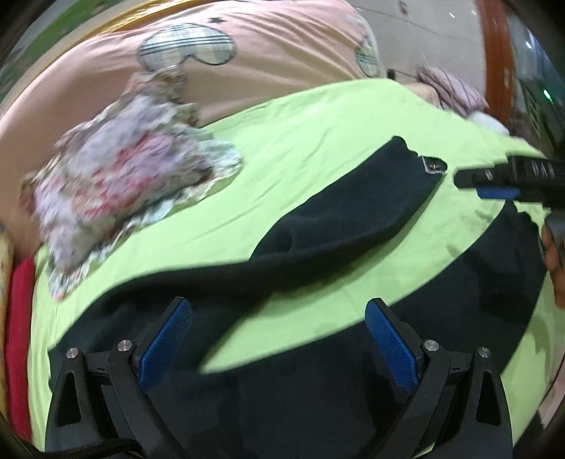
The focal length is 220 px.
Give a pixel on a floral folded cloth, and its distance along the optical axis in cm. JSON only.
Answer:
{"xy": [120, 184], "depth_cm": 27.0}

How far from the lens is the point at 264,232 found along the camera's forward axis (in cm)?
25.4

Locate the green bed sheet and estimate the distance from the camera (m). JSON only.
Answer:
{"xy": [318, 120], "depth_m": 0.398}

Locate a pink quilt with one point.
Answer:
[230, 46]

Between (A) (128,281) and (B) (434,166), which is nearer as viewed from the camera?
(A) (128,281)

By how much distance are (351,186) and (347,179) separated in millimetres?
13

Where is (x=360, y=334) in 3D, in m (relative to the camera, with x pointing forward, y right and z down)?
(0.146, 0.063, 0.074)

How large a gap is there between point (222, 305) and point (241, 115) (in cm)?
40.2

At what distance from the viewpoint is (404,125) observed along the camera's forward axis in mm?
357

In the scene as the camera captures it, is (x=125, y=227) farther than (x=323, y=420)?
Yes

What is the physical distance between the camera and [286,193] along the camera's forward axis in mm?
289

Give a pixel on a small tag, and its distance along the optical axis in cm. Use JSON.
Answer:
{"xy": [433, 166], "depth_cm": 24.1}

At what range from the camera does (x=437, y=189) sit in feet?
0.758

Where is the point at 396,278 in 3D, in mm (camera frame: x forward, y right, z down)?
(177, 108, 38)

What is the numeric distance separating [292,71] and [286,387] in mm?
616

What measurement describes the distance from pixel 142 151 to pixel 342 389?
0.395m

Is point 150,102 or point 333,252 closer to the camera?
point 333,252

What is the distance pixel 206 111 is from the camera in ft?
1.279

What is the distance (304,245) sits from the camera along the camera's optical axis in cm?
18.8

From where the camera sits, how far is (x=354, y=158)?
1.002ft

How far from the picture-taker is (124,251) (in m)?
0.273
